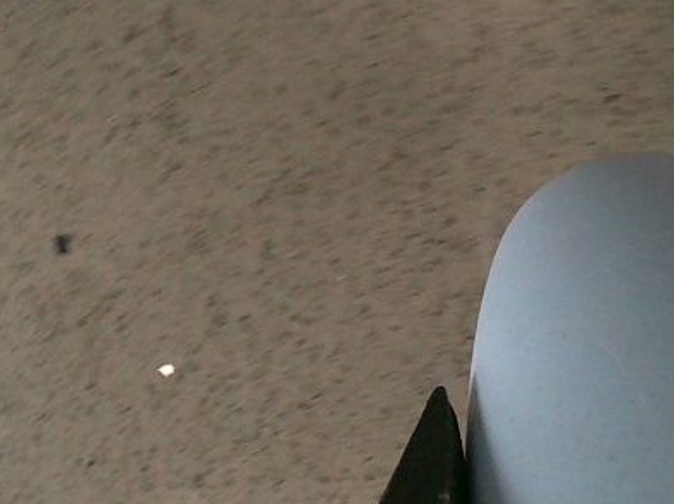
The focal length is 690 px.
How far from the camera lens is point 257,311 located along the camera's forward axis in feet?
0.802

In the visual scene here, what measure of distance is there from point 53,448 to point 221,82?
153 millimetres

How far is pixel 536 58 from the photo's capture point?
21.7 centimetres

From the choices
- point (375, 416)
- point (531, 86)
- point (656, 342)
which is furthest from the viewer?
point (375, 416)

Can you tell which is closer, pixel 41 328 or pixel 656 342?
pixel 656 342

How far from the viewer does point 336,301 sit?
0.238 m

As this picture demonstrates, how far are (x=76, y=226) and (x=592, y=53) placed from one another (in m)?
0.188

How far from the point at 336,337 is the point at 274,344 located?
2.2cm

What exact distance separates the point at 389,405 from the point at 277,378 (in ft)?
0.134

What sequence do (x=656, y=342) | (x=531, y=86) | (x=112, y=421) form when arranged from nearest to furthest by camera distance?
1. (x=656, y=342)
2. (x=531, y=86)
3. (x=112, y=421)

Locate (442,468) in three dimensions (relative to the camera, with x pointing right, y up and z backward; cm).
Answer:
(1.2, -2.5, -7.8)

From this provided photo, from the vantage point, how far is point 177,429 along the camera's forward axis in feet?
0.841

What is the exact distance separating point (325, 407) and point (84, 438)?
0.095 m

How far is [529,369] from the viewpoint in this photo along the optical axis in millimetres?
81

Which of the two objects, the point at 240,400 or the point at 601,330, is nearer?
the point at 601,330

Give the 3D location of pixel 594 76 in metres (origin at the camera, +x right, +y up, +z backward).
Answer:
(0.083, 0.056, -0.214)

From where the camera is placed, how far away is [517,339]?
0.284 ft

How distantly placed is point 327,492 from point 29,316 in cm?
12.8

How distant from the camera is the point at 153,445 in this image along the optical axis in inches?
10.20

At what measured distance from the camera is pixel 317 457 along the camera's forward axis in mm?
247

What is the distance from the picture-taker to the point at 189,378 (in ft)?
0.829

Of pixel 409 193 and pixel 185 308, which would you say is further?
pixel 185 308

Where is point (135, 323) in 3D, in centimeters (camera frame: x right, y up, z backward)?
(-7.3, -2.6, -25.4)
